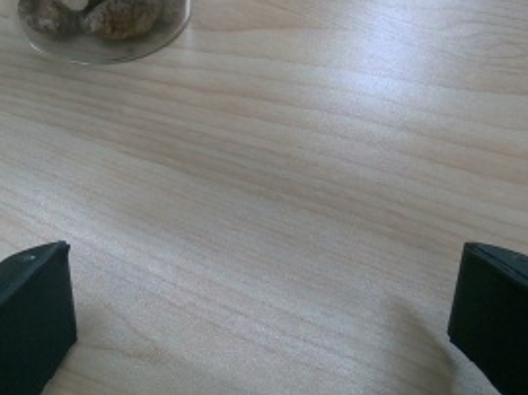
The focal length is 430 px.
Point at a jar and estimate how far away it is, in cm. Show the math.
Position in the image: (81, 30)
Opposite edges: (22, 31), (180, 31)
Size in the image = 180 - 22 = 158 px
Actual size ~ 5.3 cm
Depth = focal length * actual size / size in the image = 430 * 5.3 / 158 = 14.4 cm
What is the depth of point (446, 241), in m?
0.115
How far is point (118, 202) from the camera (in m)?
0.116
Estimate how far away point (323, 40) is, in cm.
15.4
